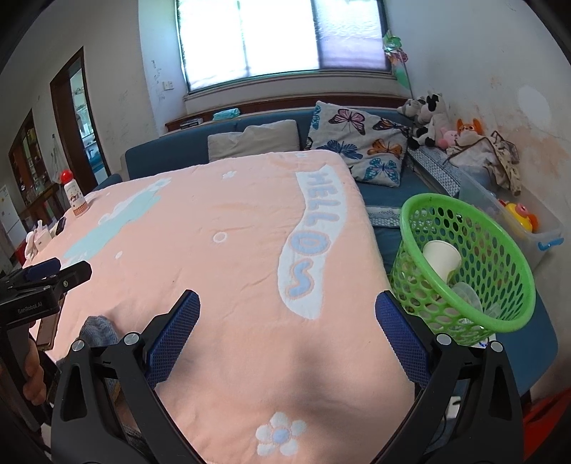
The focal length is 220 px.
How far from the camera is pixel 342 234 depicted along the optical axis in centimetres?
31.8

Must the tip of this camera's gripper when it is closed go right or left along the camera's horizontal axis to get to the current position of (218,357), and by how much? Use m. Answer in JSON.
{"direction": "left", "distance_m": 0.070}

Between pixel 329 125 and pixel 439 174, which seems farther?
pixel 329 125

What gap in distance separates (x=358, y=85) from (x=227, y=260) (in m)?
2.00

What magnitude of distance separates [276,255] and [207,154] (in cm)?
128.8

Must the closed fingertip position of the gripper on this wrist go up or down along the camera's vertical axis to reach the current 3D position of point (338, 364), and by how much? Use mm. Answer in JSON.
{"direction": "down", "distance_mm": 87}

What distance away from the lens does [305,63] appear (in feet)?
5.25

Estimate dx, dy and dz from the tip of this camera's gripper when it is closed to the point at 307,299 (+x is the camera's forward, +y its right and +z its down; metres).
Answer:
(0.108, 0.021, 0.041)

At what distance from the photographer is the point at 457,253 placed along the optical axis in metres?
0.27

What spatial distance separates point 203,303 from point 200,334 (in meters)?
0.04

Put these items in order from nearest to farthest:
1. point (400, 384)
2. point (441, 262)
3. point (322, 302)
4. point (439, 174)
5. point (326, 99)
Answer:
point (400, 384) < point (322, 302) < point (441, 262) < point (439, 174) < point (326, 99)

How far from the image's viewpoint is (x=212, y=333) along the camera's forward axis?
0.681ft

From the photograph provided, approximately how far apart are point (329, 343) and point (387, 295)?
0.385 feet

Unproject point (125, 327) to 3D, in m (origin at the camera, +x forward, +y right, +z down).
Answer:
(0.208, -0.213, 0.128)

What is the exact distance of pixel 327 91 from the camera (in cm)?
166.0

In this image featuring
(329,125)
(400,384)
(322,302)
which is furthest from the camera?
(329,125)

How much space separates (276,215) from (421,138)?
1124 millimetres

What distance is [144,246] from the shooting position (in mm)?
351

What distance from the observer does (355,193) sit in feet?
1.35

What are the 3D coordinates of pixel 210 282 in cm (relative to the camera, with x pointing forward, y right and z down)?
(26.9, -10.0, 6.8)

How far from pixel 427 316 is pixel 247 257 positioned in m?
0.25

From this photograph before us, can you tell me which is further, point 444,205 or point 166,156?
point 166,156

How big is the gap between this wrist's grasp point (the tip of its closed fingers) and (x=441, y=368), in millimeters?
96

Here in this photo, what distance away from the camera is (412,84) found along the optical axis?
115.4 centimetres

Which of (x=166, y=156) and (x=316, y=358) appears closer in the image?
(x=316, y=358)

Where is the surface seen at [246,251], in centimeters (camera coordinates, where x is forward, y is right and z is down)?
(31.1, -5.9, 3.1)

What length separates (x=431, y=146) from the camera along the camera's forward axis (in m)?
0.96
